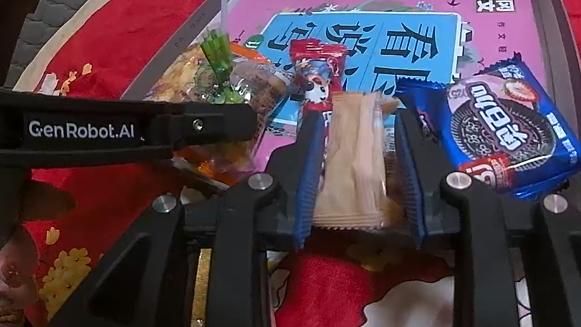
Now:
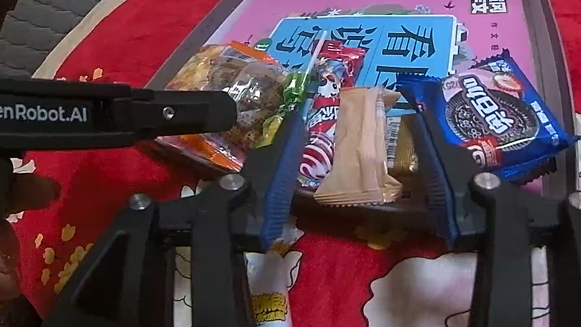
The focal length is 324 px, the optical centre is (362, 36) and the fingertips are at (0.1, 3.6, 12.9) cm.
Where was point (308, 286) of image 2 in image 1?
[296, 308]
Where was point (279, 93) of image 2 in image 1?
[271, 96]
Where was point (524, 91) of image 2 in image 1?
[539, 102]
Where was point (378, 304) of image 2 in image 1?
out of view
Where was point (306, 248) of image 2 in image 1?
[293, 267]
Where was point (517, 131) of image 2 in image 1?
[531, 148]
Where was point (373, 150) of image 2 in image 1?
[370, 166]
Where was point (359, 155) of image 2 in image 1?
[354, 171]
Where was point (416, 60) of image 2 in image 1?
[417, 62]
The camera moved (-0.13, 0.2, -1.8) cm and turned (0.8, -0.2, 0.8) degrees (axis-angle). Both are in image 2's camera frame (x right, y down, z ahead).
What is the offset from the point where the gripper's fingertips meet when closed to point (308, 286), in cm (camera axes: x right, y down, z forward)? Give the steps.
In image 1: (296, 308)
Lens distortion: too large to triangulate
Depth ≈ 12.2 cm
Right of the camera ≈ -2.6 cm
Down from the camera ≈ 12.3 cm
Offset = (right, down, depth) - fingertips = (-2.6, 12.3, 12.2) - (0.1, 3.6, 12.9) = (-2.7, 8.7, -0.7) cm
If I closed now, would that point be between the fingertips? no
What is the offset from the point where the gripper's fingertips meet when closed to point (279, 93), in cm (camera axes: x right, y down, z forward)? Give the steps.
In image 1: (271, 96)
Lens distortion: small
Without the rotation = (271, 96) rotated by (-0.8, 0.2, -0.8) degrees = (273, 102)
Disparity in y = 102 - 93 = 9 px, too small to triangulate
Depth ≈ 20.7 cm
Right of the camera ≈ -5.5 cm
Down from the camera ≈ 3.8 cm
Offset = (right, down, depth) - fingertips = (-5.5, 3.8, 20.7) - (0.1, 3.6, 12.9) = (-5.6, 0.2, 7.8) cm
If I closed now, would that point be between the fingertips? no
